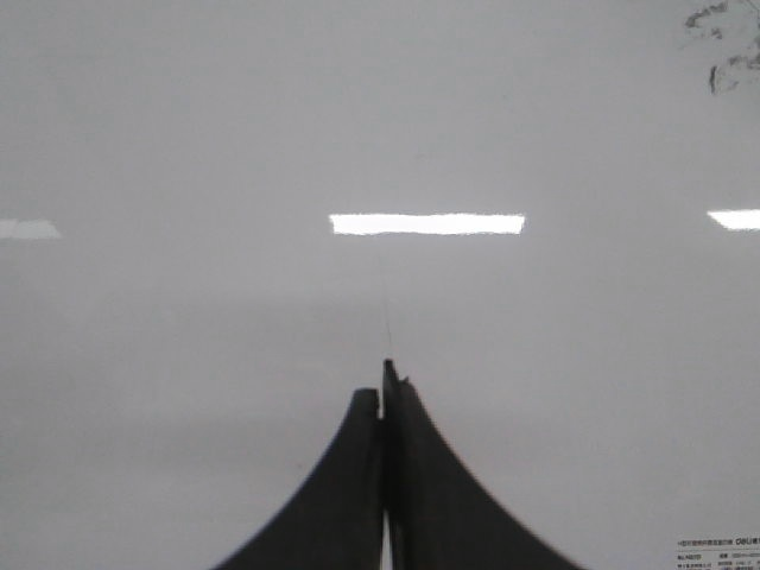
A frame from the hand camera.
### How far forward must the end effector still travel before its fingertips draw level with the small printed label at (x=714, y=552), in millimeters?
The small printed label at (x=714, y=552) is 142 millimeters ahead.

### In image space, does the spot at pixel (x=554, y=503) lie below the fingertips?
Yes.

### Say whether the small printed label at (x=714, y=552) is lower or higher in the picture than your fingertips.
In the picture, the small printed label at (x=714, y=552) appears lower than the fingertips.

